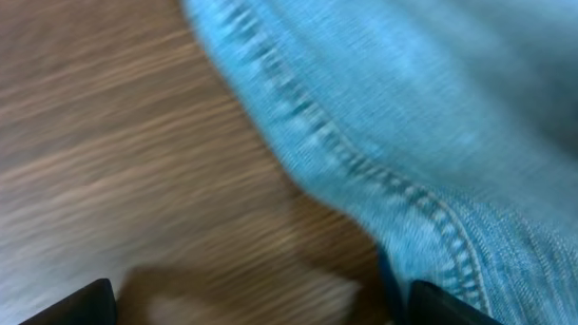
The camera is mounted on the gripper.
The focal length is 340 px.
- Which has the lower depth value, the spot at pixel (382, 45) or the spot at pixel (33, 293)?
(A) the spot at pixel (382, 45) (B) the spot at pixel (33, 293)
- (B)
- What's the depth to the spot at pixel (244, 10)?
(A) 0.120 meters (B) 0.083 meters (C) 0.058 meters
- (A)
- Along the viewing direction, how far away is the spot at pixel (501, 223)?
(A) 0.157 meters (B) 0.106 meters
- (B)
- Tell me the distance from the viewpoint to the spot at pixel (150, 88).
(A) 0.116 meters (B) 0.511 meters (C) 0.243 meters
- (A)
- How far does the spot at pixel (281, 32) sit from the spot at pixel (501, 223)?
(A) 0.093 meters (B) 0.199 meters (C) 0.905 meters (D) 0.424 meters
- (A)
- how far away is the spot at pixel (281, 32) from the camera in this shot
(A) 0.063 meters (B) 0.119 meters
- (B)
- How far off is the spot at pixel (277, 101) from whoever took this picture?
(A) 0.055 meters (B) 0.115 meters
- (B)
